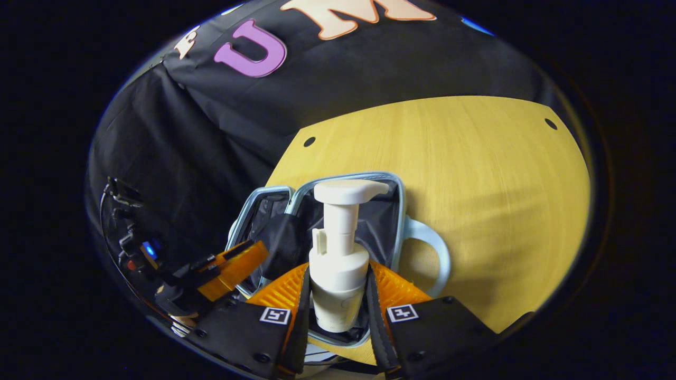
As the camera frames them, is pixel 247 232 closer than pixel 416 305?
No

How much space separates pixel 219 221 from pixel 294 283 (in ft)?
2.50

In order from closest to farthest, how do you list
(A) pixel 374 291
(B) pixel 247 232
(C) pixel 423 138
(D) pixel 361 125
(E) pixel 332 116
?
(A) pixel 374 291 < (C) pixel 423 138 < (B) pixel 247 232 < (D) pixel 361 125 < (E) pixel 332 116

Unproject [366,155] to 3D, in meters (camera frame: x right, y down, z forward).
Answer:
(0.077, -0.116, 0.423)

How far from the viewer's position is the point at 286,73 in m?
0.43

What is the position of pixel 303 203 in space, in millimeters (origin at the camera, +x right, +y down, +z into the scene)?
(-67, 20, 343)

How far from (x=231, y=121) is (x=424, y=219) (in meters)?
0.96

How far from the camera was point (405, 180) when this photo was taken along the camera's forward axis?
0.32m

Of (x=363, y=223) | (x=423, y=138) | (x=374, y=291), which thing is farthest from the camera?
(x=423, y=138)

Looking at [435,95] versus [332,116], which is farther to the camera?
[332,116]

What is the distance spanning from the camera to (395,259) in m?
0.18

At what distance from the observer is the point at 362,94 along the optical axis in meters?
0.48

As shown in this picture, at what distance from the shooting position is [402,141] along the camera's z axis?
38.3cm

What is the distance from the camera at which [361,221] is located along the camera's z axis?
0.964 feet

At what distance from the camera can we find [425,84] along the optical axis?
1.199ft

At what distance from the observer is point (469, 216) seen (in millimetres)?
214

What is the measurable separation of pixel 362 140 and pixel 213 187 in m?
0.70

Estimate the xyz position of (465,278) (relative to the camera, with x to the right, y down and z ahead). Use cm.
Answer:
(18.9, 14.0, 16.6)

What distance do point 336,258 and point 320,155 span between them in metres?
0.47

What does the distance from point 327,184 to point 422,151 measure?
12.80 inches

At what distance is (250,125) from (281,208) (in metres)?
0.63

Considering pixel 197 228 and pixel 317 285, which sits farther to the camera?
pixel 197 228

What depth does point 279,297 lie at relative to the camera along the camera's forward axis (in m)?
0.08
